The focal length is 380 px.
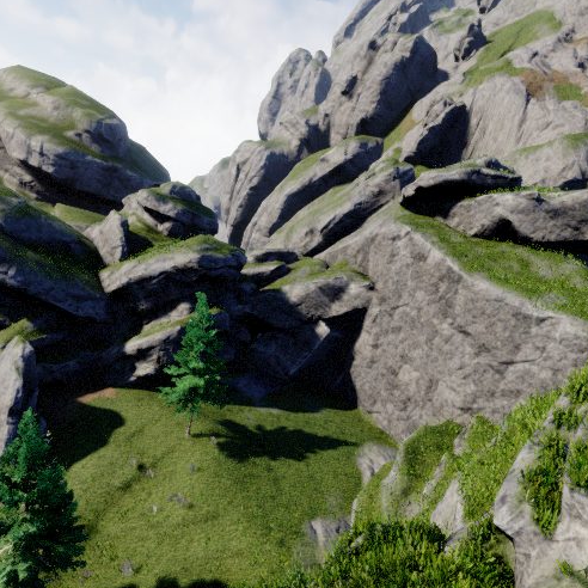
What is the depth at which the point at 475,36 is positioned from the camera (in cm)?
7265

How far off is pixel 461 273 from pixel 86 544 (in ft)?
94.7

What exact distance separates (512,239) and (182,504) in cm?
3065

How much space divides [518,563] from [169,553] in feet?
58.3

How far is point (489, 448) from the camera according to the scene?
18.2 meters

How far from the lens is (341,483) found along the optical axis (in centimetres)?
2647

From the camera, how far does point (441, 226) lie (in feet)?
109

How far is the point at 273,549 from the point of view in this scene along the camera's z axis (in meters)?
20.7

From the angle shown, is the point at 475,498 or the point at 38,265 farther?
the point at 38,265

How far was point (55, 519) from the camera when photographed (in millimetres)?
15440

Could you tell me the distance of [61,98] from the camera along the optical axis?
5594 cm

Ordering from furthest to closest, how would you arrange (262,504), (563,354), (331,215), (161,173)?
(161,173) → (331,215) → (262,504) → (563,354)

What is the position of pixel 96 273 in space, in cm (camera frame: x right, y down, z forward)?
(-1738, -187, 3424)

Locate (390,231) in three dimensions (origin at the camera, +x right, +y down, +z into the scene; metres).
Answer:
(8.53, -5.55, 33.44)

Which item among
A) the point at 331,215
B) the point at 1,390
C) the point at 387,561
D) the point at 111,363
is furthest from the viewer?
the point at 331,215

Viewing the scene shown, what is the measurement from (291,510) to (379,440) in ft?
38.8

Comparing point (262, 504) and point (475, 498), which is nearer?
point (475, 498)

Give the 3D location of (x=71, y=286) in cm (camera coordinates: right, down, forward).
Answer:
(-1808, -65, 3165)

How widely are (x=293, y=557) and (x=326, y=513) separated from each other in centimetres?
394

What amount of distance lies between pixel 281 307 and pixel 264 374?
25.1 feet

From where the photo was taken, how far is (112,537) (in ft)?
73.0

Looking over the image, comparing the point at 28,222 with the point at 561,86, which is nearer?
the point at 28,222

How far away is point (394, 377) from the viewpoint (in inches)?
1307
